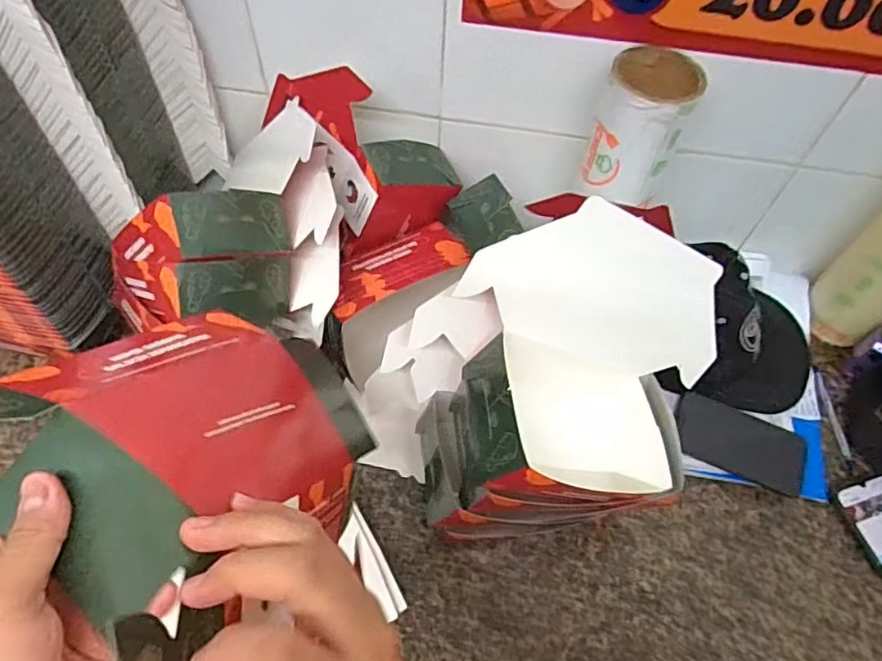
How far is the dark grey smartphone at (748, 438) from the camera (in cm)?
66.6
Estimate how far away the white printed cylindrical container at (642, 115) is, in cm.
58.3
